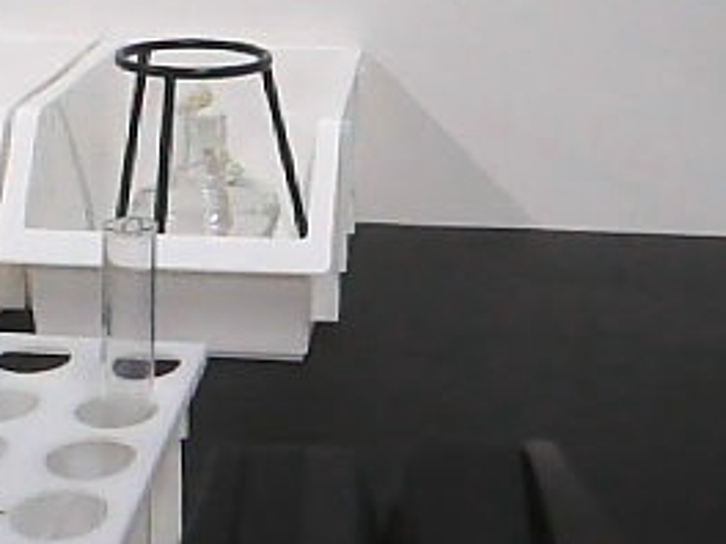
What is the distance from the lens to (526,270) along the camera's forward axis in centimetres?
77.9

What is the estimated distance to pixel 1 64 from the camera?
819mm

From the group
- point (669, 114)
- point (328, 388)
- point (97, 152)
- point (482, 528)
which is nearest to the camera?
point (482, 528)

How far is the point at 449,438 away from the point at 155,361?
0.19m

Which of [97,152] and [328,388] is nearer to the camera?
[328,388]

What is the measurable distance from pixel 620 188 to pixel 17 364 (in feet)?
1.63

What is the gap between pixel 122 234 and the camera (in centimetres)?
37.4

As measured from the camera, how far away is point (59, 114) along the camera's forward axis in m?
0.68

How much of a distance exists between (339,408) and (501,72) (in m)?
0.29

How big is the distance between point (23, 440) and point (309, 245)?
263 mm

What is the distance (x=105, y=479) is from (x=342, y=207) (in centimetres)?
34.1

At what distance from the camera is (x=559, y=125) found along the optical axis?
0.83 meters

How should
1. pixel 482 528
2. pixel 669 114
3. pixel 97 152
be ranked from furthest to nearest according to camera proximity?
pixel 669 114
pixel 97 152
pixel 482 528

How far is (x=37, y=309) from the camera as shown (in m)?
0.65

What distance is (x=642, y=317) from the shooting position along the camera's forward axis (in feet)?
2.37

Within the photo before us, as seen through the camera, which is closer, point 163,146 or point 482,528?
point 482,528

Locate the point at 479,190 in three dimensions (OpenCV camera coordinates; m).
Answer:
(0.073, -0.050, 0.847)

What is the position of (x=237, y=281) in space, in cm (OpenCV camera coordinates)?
(-5.8, 0.4, 63.4)

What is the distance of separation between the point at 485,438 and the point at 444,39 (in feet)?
1.02

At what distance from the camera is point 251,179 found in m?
0.74

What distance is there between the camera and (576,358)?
66.7cm

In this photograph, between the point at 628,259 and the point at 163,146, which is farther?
the point at 628,259

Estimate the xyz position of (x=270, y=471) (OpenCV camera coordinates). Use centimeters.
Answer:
(-0.7, 1.5, 10.7)
